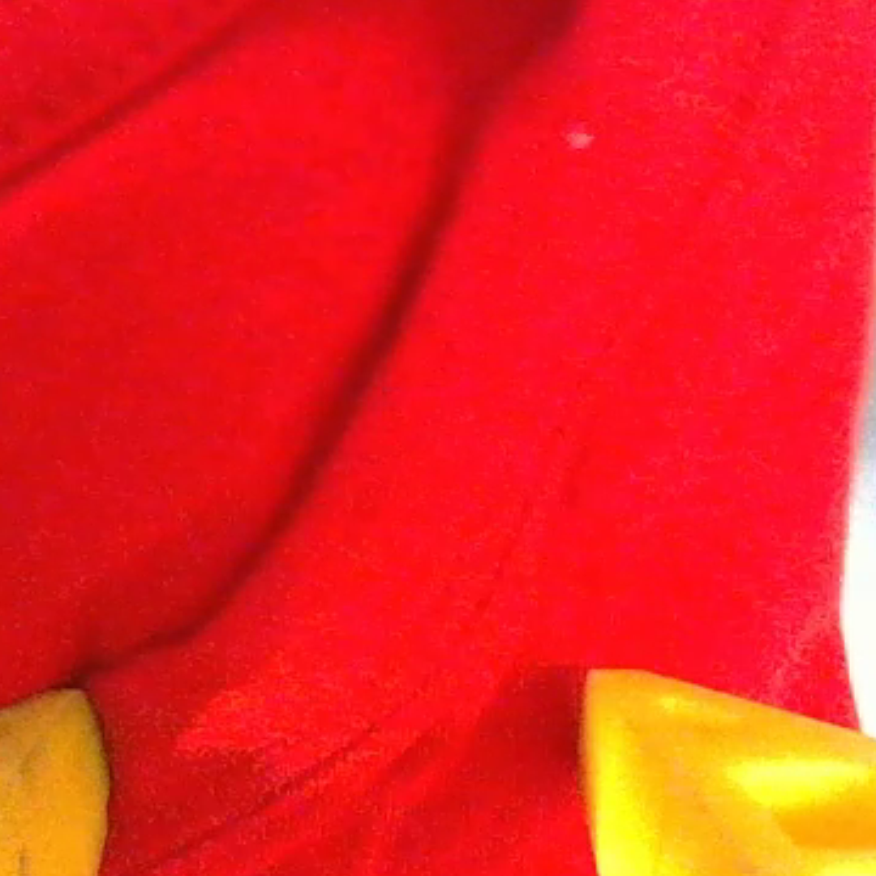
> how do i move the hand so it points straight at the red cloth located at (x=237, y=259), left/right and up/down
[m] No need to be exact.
0.01 left / 0.04 up
